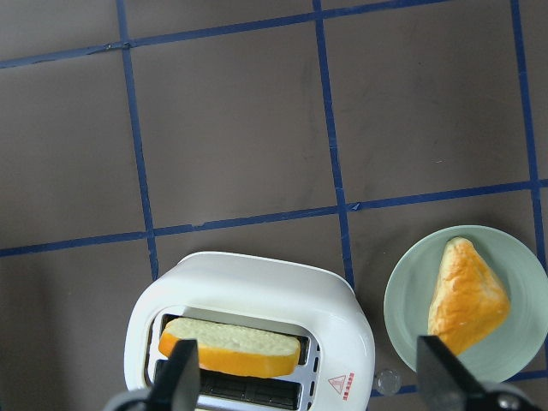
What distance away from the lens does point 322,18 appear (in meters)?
0.486

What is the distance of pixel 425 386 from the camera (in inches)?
4.93

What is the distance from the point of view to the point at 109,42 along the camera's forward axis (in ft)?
1.628

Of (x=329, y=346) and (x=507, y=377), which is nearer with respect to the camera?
(x=329, y=346)

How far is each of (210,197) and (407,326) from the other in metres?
0.296

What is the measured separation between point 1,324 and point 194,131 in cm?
36.5

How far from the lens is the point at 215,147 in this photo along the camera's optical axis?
1.638ft

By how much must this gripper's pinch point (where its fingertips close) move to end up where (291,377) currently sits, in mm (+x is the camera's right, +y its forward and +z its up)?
(0, 191, -94)

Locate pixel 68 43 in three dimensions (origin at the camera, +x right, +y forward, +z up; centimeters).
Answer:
(-26.7, 49.8, 20.2)

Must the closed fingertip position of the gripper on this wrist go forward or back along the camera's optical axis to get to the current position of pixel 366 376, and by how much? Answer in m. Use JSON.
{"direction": "forward", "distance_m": 0.183}

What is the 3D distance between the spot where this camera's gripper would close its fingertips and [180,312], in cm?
21.8

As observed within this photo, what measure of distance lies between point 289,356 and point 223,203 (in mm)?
253

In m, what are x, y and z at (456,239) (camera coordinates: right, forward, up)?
(0.214, 0.476, -0.044)

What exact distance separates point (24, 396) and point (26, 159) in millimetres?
317

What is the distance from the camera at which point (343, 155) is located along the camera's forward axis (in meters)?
0.494

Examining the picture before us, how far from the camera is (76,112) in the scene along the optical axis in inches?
19.78

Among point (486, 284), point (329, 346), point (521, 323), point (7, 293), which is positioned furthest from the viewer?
point (7, 293)

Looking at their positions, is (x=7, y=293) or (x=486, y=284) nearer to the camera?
(x=486, y=284)

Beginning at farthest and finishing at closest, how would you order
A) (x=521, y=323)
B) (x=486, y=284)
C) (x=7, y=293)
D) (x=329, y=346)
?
(x=7, y=293) → (x=521, y=323) → (x=486, y=284) → (x=329, y=346)

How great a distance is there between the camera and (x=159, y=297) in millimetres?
349

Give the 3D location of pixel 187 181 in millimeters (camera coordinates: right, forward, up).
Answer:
(-117, 503, 27)

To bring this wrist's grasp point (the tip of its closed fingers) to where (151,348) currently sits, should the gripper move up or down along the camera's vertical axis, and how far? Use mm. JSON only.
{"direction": "down", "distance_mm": 70}

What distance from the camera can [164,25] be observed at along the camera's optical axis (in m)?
0.493

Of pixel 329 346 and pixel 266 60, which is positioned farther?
pixel 266 60

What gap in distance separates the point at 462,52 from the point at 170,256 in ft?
1.456

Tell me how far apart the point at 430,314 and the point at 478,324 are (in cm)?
5.2

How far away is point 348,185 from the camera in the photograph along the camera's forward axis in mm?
496
